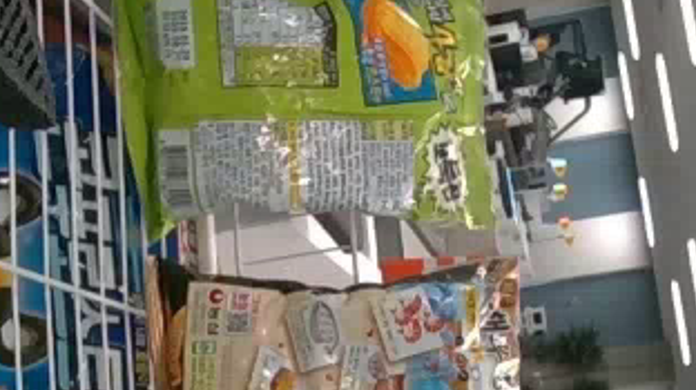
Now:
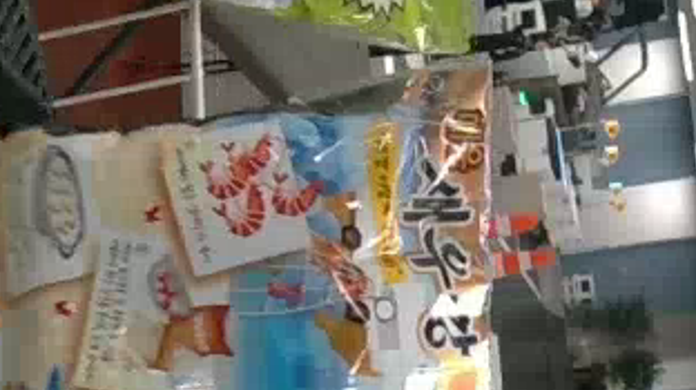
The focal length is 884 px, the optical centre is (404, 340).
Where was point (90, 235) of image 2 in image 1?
[340, 343]
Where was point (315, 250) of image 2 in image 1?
[444, 348]
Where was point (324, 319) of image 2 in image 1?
[448, 379]
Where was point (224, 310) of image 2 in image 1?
[402, 376]
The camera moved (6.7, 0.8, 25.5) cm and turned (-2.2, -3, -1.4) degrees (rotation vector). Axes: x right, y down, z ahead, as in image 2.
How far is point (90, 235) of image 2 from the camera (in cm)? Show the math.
In image 1: (340, 343)
Lens distortion: small
With the camera's turn undone = (340, 343) rotated by (2.2, 3, 1.4) degrees = (387, 308)
Disparity in x = 387 - 90 = 297 px
Pixels from centre = 387 - 404 = -17 px
Depth = (focal length * move right - pixels from centre * move ahead) / disparity = (884 * 6.7 - (-17) * 25.5) / 297 = (5922.8 - (-433.5)) / 297 = 6356.3 / 297 = 21.4 cm
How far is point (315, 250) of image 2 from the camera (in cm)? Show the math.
In image 1: (444, 348)
Lens distortion: small
With the camera's turn undone = (444, 348) rotated by (2.2, 3, 1.4) degrees = (491, 316)
Disparity in x = 491 - 315 = 176 px
Pixels from centre = 491 - 404 = 87 px
Depth = (focal length * move right - pixels from centre * move ahead) / disparity = (884 * 6.7 - 87 * 25.5) / 176 = (5922.8 - 2218.5) / 176 = 3704.3 / 176 = 21.0 cm
